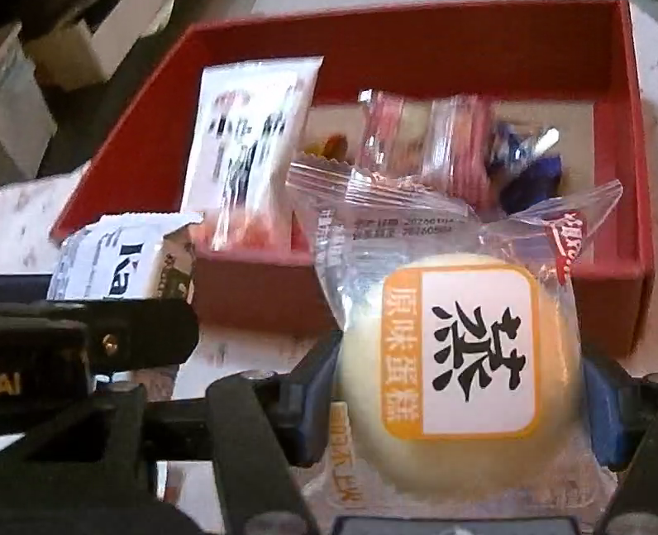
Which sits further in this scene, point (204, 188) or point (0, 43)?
point (0, 43)

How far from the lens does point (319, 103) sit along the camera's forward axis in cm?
40.4

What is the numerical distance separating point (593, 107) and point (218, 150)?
217mm

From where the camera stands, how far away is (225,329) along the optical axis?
32.0 centimetres

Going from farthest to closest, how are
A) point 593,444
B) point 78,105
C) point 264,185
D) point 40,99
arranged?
point 78,105 > point 40,99 > point 264,185 > point 593,444

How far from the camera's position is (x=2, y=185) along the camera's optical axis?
0.602 m

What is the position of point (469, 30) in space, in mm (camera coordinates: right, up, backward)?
(78, 137, -330)

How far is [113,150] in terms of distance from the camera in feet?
1.107

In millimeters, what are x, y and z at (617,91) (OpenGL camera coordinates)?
(150, 93, -290)

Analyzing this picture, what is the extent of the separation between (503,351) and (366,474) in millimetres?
36

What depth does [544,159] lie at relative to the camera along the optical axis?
11.85 inches

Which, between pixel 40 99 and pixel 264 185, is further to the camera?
pixel 40 99

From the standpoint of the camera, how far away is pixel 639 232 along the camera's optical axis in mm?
202

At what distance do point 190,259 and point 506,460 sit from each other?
0.113 m

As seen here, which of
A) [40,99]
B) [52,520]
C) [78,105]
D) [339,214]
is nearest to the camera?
[52,520]

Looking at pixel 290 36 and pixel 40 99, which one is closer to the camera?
pixel 290 36

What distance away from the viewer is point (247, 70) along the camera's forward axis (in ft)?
1.108

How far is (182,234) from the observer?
0.592 ft

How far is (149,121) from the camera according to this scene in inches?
14.23

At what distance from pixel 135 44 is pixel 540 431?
955mm

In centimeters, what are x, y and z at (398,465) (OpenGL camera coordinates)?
(1.2, -3.7, -10.9)

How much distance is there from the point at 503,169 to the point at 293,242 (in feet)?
0.363

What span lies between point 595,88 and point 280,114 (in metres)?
0.186
